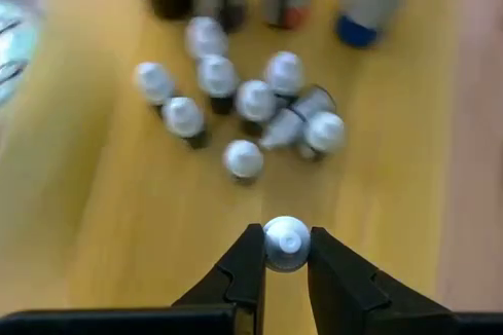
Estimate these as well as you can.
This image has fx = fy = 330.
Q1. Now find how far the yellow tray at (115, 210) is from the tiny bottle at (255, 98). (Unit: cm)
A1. 10.6cm

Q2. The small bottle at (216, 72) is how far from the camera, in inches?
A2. 6.7in

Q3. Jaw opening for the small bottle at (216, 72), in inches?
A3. 0.8in

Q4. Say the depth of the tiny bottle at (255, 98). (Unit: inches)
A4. 6.6in

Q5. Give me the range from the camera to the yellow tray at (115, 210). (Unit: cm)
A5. 19.7cm

